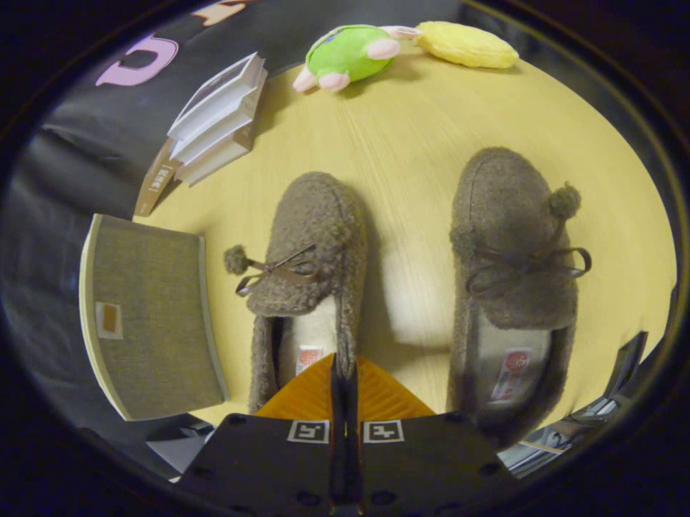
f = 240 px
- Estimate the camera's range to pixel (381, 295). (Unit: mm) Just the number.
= 193
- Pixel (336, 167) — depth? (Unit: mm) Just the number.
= 247
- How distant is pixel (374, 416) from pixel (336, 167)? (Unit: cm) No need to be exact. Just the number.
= 26
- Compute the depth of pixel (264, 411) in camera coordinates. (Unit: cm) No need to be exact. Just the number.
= 8
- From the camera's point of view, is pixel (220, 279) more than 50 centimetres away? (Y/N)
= N
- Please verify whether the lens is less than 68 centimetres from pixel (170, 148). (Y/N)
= Y
